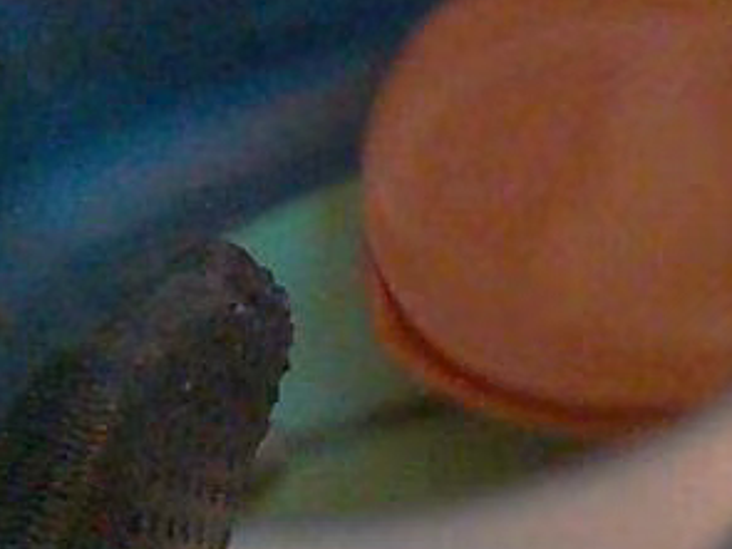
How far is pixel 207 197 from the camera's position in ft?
1.46

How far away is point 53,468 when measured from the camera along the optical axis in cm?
7.0

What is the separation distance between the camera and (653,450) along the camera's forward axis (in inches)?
5.08

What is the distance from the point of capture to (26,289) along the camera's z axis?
1.333 ft

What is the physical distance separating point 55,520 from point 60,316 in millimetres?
348

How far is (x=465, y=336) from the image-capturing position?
299 millimetres

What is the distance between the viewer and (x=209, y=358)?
88 millimetres

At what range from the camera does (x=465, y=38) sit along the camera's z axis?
39.2 cm

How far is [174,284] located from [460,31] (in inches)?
12.67

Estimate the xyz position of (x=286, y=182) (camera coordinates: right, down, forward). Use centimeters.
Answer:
(-3.3, -4.0, 44.6)

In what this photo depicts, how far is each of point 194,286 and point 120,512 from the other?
0.03 metres

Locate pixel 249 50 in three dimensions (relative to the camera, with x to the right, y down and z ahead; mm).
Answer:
(-52, -103, 469)

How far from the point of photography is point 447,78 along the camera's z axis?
0.38m

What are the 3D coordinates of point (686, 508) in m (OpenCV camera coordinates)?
(0.040, 0.029, 0.121)

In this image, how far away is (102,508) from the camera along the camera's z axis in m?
0.07
